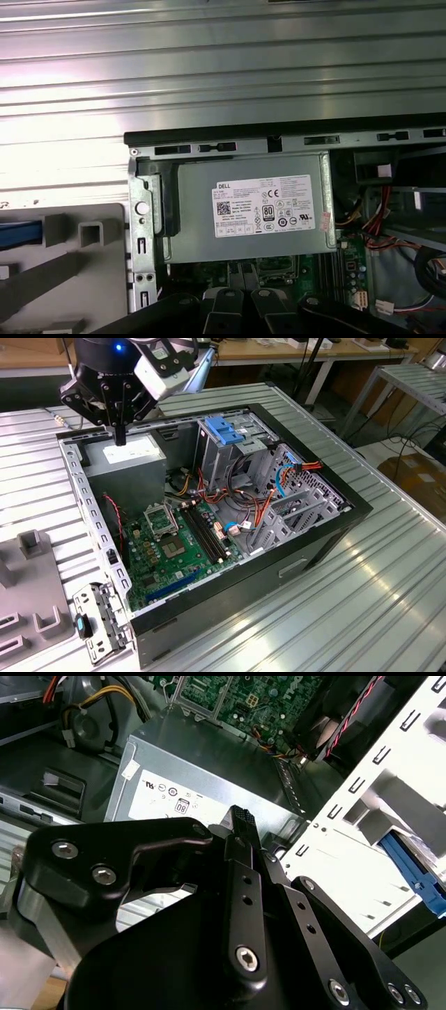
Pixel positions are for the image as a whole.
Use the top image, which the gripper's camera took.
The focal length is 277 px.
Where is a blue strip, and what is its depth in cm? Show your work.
Position in the image: (14, 235)
Endpoints: (19, 222), (22, 245)
Span in the image = sqrt((22 - 19)^2 + (245 - 222)^2) = 23 px
True span: about 2.5 cm
Distance = focal length * true span / span in the image = 277 * 2.5 / 23 = 30.1 cm
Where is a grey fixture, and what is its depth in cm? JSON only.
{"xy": [77, 272], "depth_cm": 35.9}
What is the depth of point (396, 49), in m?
0.385
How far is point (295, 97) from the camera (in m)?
0.380
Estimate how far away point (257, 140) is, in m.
0.206
